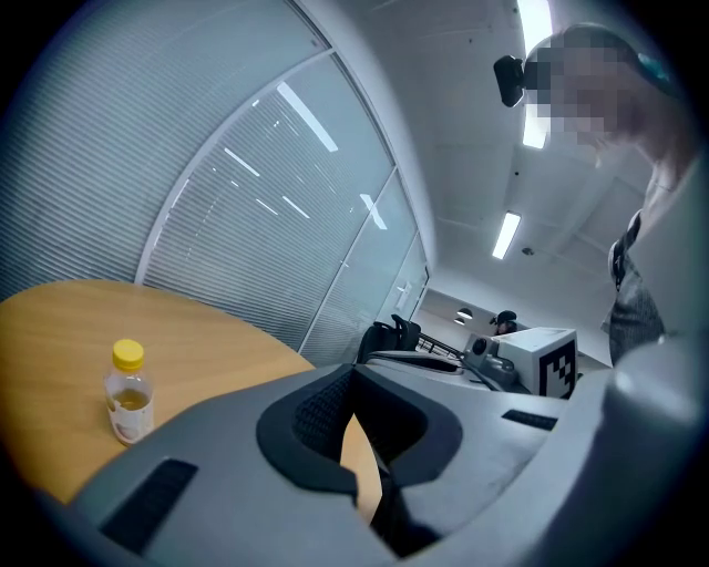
- What distance is the spot at (413, 218) from the camera at? Give it in centimetres. Leave out the unit.
= 206.2
- Depth to the spot at (483, 248), please. Give it in centimetres. Leave out the unit.
= 327.9
- Am I right that the spot at (474, 356) is closer to the camera than the spot at (305, 209), or not? (Y/N)
= Y
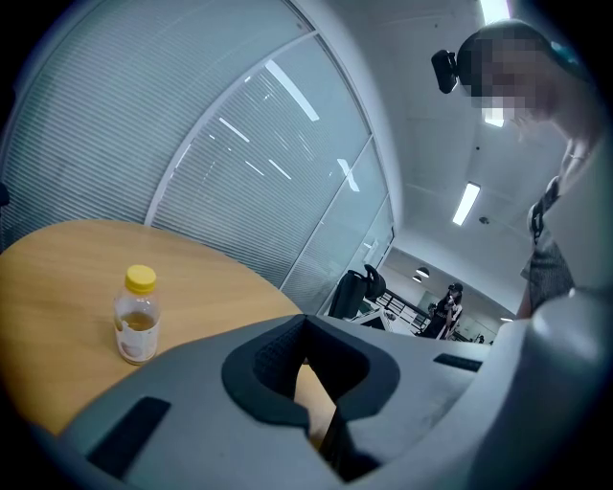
- What distance is the spot at (221, 305) from the camera at? Give it in centimetres. Leave out the unit.
= 40.0
- Depth to the spot at (333, 150), please. Give it in centimetres. Leave out the unit.
= 105.8
- Am I right that the spot at (389, 261) is closer to the camera than the spot at (274, 260), or not? (Y/N)
= N
